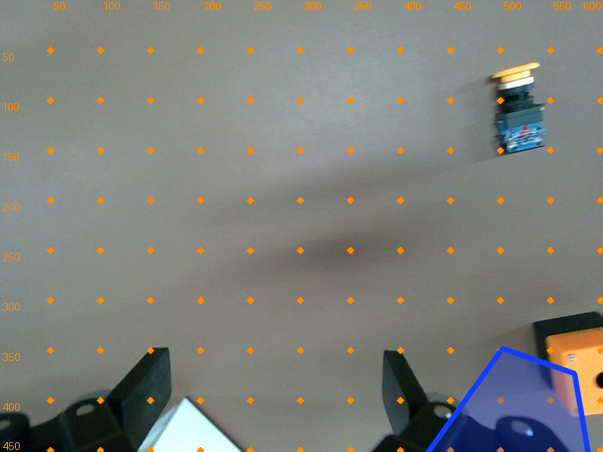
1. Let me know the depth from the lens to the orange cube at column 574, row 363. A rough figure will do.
Seen from the camera, the orange cube at column 574, row 363 lies at a depth of 14 inches.
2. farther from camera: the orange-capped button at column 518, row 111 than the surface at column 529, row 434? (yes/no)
yes
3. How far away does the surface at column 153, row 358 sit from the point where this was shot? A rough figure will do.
The camera's distance to the surface at column 153, row 358 comes out to 5 inches.
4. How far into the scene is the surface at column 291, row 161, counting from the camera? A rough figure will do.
The estimated depth of the surface at column 291, row 161 from the camera is 16 inches.
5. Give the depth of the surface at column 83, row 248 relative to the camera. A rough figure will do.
The photo places the surface at column 83, row 248 at a depth of 19 inches.
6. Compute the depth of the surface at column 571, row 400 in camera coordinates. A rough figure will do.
The photo places the surface at column 571, row 400 at a depth of 15 inches.
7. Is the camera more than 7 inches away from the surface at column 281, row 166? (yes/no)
yes
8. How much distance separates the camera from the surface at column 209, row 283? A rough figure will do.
In this image, the depth of the surface at column 209, row 283 is roughly 18 inches.
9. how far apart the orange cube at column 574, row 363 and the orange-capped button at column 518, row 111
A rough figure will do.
The distance separating the orange cube at column 574, row 363 and the orange-capped button at column 518, row 111 is roughly 10 inches.
